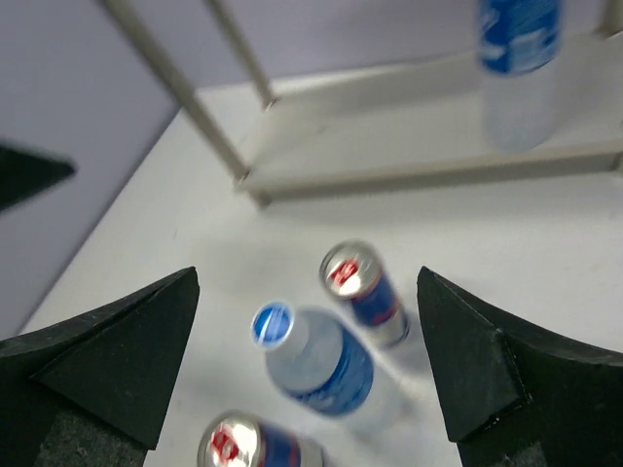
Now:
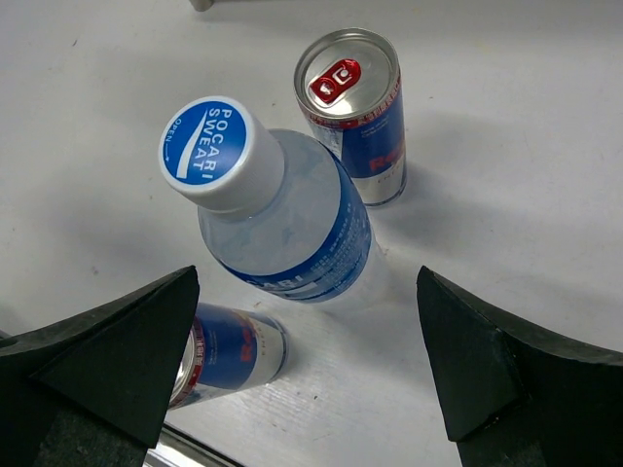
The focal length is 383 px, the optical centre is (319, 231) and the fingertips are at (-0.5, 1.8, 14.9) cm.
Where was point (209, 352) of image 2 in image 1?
[268, 454]
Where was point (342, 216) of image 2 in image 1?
[344, 355]
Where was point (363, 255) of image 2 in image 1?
[367, 380]
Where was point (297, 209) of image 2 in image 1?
[317, 354]
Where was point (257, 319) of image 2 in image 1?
[303, 440]
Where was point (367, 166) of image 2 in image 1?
[373, 321]
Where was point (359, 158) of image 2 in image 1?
[367, 316]
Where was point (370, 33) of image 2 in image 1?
[361, 242]
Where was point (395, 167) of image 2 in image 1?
[394, 319]
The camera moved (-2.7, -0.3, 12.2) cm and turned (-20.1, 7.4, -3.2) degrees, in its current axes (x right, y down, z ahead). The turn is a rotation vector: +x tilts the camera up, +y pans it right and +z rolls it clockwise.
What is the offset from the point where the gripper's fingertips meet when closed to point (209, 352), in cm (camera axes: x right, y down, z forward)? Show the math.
Same point in image 1: (268, 454)
Lens distortion: small
Corrected for the turn = (268, 454) rotated by (20.1, -7.4, 3.2) degrees = (218, 298)
Parallax in y = 298 - 352 = -54 px
Pixels from centre = 298 - 231 = 67 px
Depth = (focal length · move down - pixels from centre · move ahead) / parallax = (383 · (-0.3) - 67 · 12.2) / (-54) = (-114.9 - 817.4) / (-54) = -932.3 / (-54) = 17.3 cm
Right of the camera = (x - centre x) · depth / focal length = (209 - 319) · 17.3 / 383 = -5.0 cm
Down from the camera = (y - centre y) · depth / focal length = (352 - 231) · 17.3 / 383 = 5.5 cm
From the fingertips = (right, down, depth) - fingertips = (-5.0, 5.5, 17.3) - (-0.5, 1.8, 14.9) = (-4.5, 3.7, 2.4) cm
Between the fingers? no
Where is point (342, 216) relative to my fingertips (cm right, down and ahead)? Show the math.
Same point in image 1: (344, 355)
Lens distortion: small
Corrected for the turn = (344, 355) rotated by (20.1, -7.4, 3.2) degrees = (291, 216)
Parallax in x = 291 - 342 = -51 px
Pixels from centre = 291 - 319 = -28 px
Depth = (focal length · move right - pixels from centre · move ahead) / parallax = (383 · (-2.7) - (-28) · 12.2) / (-51) = (-1034.1 - (-341.6)) / (-51) = -692.5 / (-51) = 13.6 cm
Right of the camera = (x - centre x) · depth / focal length = (342 - 319) · 13.6 / 383 = 0.8 cm
Down from the camera = (y - centre y) · depth / focal length = (216 - 231) · 13.6 / 383 = -0.5 cm
From the fingertips = (right, down, depth) - fingertips = (0.8, -0.5, 13.6) - (-0.5, 1.8, 14.9) = (1.3, -2.3, -1.3) cm
Between the fingers? no
